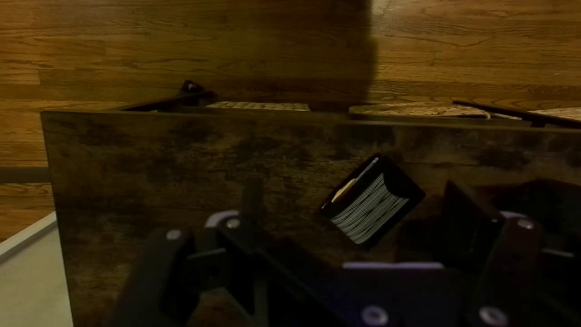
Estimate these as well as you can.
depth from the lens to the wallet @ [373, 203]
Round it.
43 centimetres
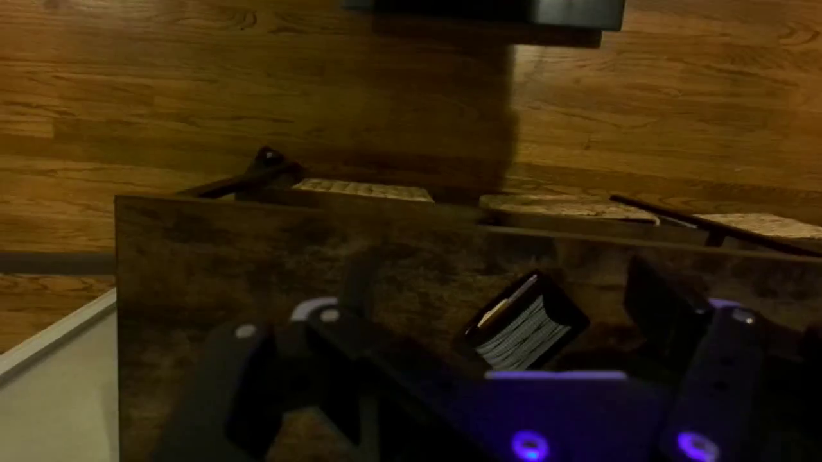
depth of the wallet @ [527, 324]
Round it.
50 centimetres
